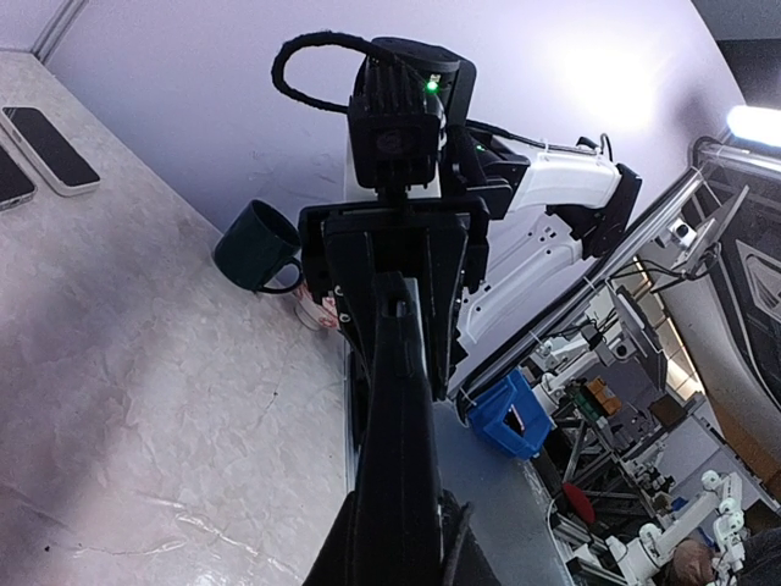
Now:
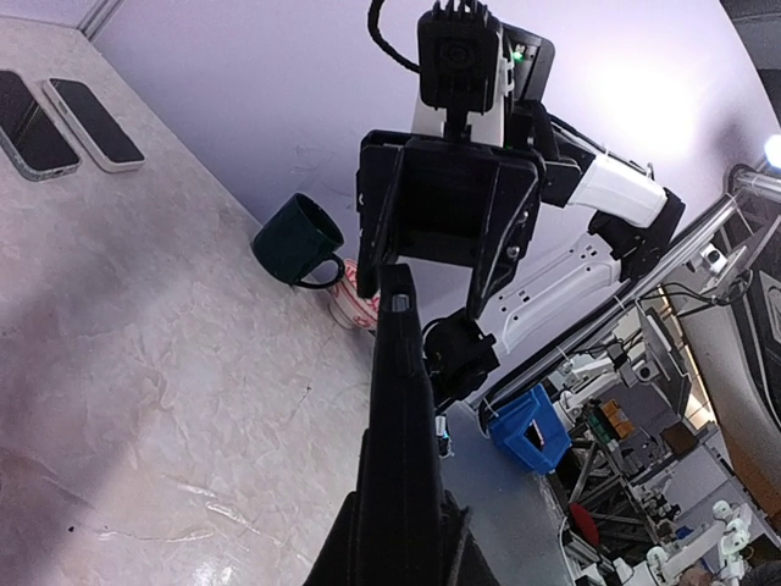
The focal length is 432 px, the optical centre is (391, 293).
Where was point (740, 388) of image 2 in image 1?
[724, 357]
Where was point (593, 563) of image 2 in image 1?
[584, 543]
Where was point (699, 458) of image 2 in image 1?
[689, 429]
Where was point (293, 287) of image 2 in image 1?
[257, 293]
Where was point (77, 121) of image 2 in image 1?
[31, 148]
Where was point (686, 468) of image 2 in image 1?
[676, 439]
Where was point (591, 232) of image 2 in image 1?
[548, 213]
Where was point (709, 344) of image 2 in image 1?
[691, 316]
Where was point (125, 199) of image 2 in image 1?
[82, 222]
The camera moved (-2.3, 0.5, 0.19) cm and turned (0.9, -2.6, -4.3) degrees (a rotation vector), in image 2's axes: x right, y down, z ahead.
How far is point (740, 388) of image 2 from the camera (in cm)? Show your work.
Same point in image 1: (724, 357)
Lens distortion: too large to triangulate
Depth by eye ≈ 368.0 cm
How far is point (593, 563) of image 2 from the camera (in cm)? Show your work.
Same point in image 1: (584, 543)
Lens distortion: too large to triangulate
Depth by eye ≈ 70.3 cm
